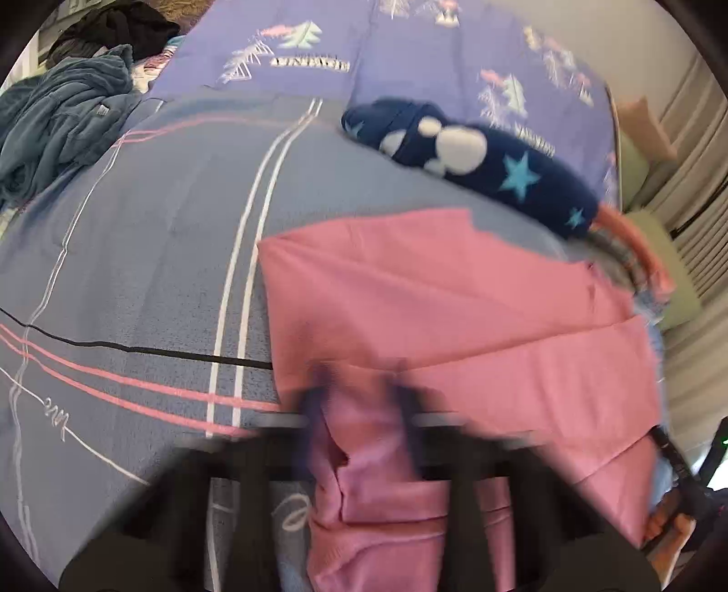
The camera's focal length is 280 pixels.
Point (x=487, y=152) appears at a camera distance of 27.4 cm.
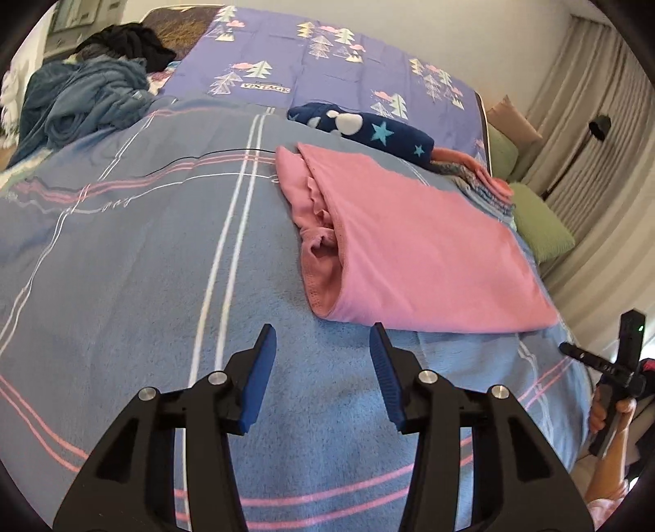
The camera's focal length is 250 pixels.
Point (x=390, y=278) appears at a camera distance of 18.6 cm.
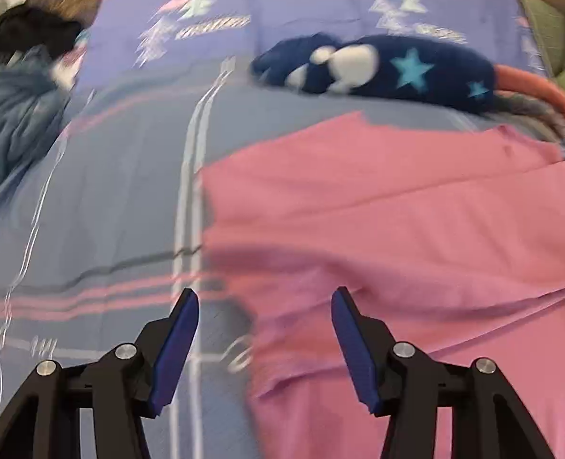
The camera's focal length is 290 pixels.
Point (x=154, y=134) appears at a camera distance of 30.7 cm.
